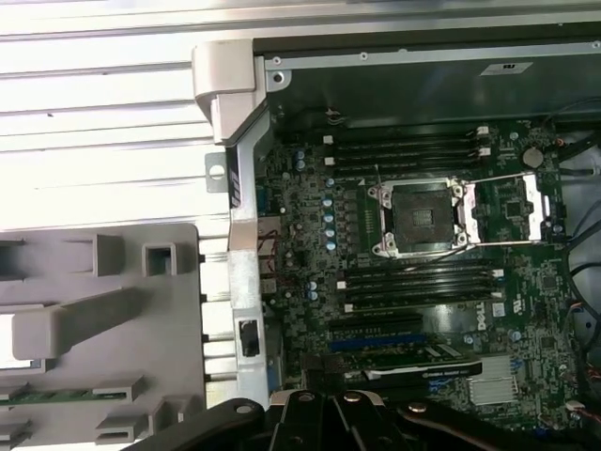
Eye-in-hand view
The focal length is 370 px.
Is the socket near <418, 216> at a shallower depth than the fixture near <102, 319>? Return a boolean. False
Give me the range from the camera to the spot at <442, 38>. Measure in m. 0.214 m
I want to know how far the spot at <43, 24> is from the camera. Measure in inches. 14.9 in
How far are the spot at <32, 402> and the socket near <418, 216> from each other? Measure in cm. 39.9 cm
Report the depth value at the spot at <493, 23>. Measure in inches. 15.3 in
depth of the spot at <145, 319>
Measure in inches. 14.3 in
